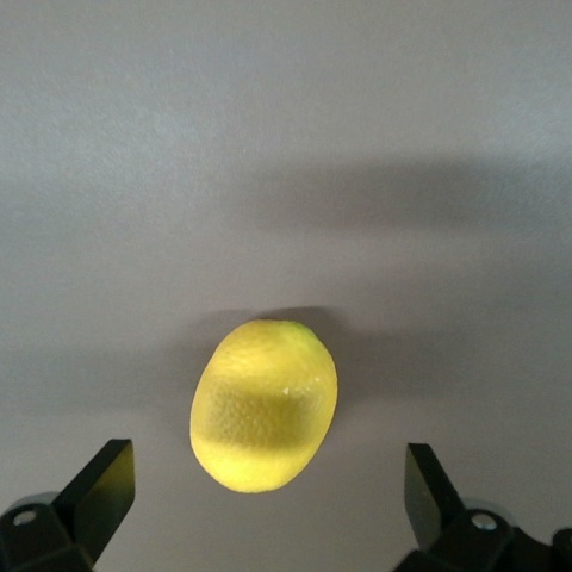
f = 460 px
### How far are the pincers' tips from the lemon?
2.7 cm

